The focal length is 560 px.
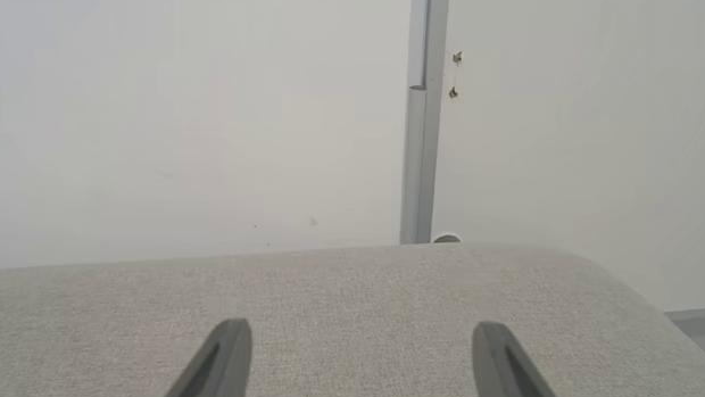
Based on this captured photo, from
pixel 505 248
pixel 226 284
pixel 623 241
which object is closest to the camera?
pixel 226 284

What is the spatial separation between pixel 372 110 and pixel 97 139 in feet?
0.907

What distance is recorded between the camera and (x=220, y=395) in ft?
0.296

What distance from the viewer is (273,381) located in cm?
30.1

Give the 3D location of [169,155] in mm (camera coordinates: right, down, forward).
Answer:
(-184, -43, 573)

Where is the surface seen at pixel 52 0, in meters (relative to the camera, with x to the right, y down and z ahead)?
(-0.262, -0.173, 0.500)

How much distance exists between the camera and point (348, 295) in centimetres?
39.5

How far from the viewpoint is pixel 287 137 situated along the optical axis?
0.592 m

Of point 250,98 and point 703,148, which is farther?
point 703,148

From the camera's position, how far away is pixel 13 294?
1.264ft

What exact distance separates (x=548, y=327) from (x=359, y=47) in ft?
1.104

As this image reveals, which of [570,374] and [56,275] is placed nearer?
[570,374]

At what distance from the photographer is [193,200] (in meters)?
0.595

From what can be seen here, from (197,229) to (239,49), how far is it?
0.194 meters

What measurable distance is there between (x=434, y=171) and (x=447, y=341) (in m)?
0.352

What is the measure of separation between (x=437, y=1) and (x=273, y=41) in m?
0.173

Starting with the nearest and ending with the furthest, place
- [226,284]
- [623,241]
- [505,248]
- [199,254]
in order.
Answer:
[226,284] → [505,248] → [199,254] → [623,241]

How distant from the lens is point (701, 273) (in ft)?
2.656

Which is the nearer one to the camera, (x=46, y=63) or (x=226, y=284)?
(x=226, y=284)

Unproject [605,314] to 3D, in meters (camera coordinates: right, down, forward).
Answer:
(0.181, 0.083, 0.397)

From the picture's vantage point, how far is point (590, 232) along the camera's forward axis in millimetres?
746

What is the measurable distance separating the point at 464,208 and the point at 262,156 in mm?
263

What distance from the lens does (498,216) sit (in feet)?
2.342
